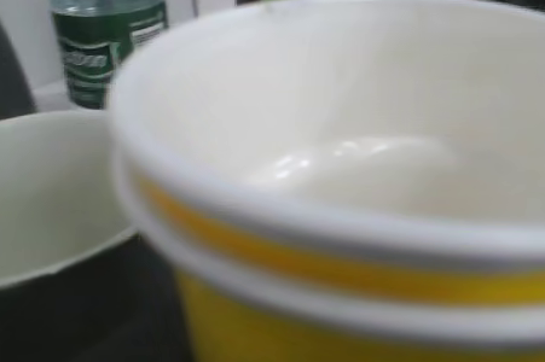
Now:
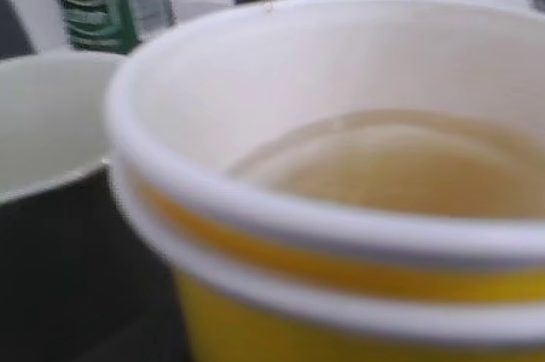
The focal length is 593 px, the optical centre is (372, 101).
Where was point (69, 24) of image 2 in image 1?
[69, 67]
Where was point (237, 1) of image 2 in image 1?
hidden
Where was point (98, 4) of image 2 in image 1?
[100, 47]
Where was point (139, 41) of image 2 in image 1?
hidden
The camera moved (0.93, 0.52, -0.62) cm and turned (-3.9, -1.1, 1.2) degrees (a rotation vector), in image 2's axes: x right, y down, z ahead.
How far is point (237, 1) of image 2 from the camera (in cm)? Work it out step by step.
In image 1: hidden, so can't triangulate
Depth by eye ≈ 41.4 cm
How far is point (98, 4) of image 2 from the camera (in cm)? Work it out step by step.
In image 1: (100, 47)
Lens distortion: small
Corrected for the turn = (100, 47) rotated by (3.9, 1.1, -1.2) degrees = (110, 12)
Shift in x = 110 − 98 = 12 px
Pixels from centre = 110 − 372 = -262 px
Depth = (focal length × move right − pixels from centre × move ahead) ÷ shift = (593 × 0.93 − (-262) × (-0.62)) ÷ 12 = (551.49 − 162.44) ÷ 12 = 389.05 ÷ 12 = 32.4 cm
